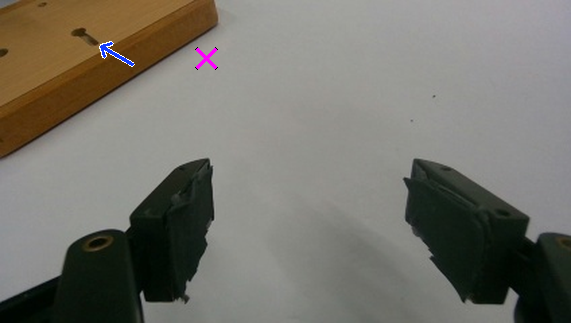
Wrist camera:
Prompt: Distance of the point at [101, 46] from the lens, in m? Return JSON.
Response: {"value_m": 0.18}

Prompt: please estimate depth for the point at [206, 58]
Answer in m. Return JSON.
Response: {"value_m": 0.21}

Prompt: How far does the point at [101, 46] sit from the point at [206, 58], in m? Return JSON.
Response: {"value_m": 0.07}

